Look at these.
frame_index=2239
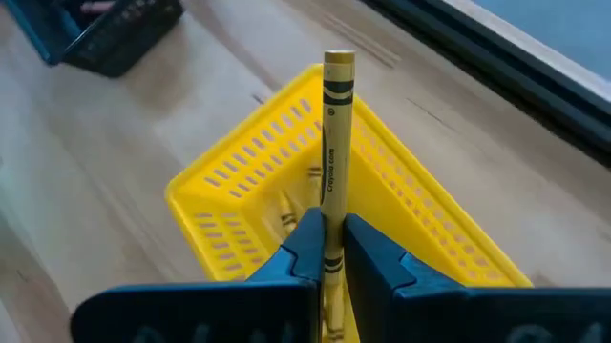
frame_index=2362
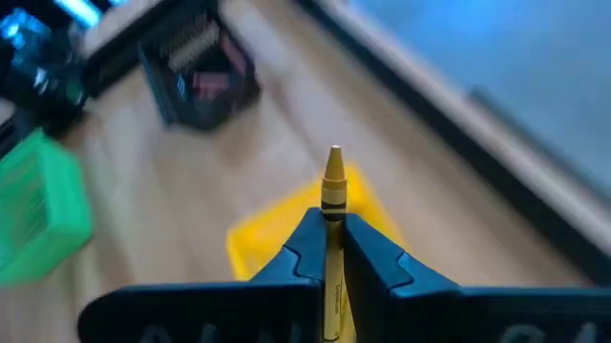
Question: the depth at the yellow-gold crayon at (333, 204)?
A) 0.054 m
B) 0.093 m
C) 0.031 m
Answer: B

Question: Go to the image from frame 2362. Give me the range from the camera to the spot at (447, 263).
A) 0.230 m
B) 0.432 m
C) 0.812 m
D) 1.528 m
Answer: A

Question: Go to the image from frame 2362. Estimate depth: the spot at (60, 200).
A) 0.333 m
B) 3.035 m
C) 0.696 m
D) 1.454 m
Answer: A

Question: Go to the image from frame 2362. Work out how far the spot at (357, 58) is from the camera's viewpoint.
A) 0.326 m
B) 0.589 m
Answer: A

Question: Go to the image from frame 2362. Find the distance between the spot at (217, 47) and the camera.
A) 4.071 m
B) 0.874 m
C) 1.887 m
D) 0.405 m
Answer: D

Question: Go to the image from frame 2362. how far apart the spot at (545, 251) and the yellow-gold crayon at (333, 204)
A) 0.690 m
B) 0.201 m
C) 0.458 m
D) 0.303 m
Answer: B

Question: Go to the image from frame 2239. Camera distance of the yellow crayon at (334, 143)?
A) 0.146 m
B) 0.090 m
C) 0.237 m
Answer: B

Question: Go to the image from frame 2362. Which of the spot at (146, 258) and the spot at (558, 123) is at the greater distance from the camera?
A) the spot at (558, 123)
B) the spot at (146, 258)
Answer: A

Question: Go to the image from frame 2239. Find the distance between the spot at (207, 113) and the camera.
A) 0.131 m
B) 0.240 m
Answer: B

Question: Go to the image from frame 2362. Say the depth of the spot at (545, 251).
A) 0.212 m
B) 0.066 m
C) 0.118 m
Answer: A

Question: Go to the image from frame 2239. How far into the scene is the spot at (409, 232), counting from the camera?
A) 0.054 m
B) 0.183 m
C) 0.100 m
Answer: B

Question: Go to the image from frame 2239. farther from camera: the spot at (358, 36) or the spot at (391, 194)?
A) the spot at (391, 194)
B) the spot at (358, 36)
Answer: B

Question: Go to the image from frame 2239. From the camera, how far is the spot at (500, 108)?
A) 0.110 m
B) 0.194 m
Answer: B

